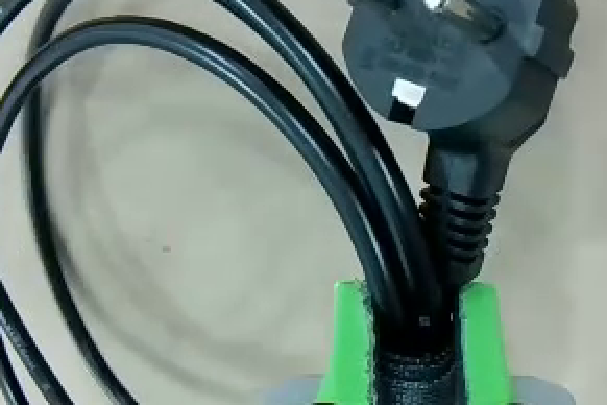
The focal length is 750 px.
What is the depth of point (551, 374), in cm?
19.6
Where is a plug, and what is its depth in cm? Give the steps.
Location: (455, 42)
Edges: (396, 122), (569, 43)
Apparent size = √((569 - 396)² + (122 - 43)²) = 190 px
Real size ≈ 3.4 cm
Depth = focal length × real size / apparent size = 750 × 3.4 / 190 = 13.4 cm
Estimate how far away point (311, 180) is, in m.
0.201
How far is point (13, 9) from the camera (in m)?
0.167
